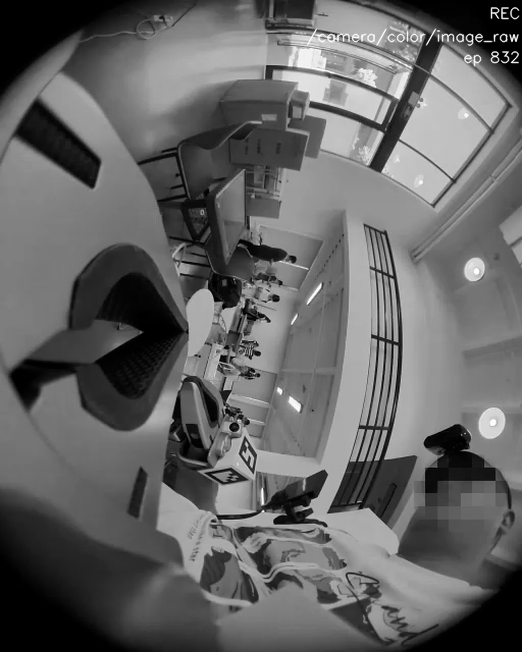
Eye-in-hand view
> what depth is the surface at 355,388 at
Along the camera's viewing axis, the surface at 355,388 is 2.10 m out.
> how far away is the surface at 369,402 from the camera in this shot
The camera sees the surface at 369,402 at a depth of 2.21 m.
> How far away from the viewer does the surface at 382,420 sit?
The image puts the surface at 382,420 at a depth of 2.09 m.
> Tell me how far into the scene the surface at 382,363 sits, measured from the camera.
The camera is separated from the surface at 382,363 by 2.36 m.
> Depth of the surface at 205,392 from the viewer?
The camera is separated from the surface at 205,392 by 0.22 m.
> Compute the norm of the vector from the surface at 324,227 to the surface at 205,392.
The estimated distance from the surface at 205,392 to the surface at 324,227 is 5.26 m.
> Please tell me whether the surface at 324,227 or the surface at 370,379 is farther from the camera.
Of the surface at 324,227 and the surface at 370,379, the one with the larger depth is the surface at 324,227.
